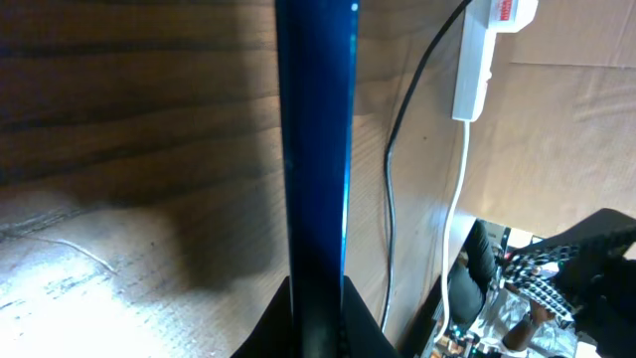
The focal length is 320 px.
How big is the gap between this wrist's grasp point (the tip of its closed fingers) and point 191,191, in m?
0.057

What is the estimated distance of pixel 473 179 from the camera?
0.667 meters

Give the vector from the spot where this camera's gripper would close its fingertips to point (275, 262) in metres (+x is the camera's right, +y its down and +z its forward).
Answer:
(-0.022, 0.009, 0.072)

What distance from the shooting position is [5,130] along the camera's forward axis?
0.234 ft

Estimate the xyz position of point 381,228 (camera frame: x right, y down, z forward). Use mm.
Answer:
(53, 43, 284)

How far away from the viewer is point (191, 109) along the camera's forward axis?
0.108 m

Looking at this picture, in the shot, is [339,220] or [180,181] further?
[180,181]

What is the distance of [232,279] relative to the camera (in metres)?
0.144

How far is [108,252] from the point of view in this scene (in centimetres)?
9.6

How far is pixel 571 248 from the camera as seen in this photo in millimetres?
161

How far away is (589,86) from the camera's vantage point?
0.647 meters

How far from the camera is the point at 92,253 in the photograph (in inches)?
3.64

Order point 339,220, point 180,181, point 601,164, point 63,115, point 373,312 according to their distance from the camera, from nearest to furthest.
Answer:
point 339,220, point 63,115, point 180,181, point 373,312, point 601,164

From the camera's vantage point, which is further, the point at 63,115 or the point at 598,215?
the point at 598,215

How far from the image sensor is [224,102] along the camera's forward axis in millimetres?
118

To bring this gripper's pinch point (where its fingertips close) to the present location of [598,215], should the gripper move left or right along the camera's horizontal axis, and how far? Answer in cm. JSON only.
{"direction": "right", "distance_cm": 15.4}

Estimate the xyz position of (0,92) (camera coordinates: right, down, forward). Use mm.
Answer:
(-69, -19, 69)

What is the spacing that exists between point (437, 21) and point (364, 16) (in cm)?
13.4

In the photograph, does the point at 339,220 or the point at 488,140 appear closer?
the point at 339,220

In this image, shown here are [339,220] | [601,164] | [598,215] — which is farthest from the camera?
[601,164]

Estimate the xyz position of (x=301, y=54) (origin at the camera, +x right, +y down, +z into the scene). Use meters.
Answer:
(-0.003, -0.017, 0.045)

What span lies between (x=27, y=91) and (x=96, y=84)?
0.015 m

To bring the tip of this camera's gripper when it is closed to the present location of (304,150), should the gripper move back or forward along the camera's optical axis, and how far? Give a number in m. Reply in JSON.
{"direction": "back", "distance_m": 0.045}

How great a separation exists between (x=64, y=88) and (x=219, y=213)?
0.215 feet

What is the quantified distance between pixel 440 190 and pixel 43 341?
42.8 centimetres

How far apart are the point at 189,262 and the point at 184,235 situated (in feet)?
0.039
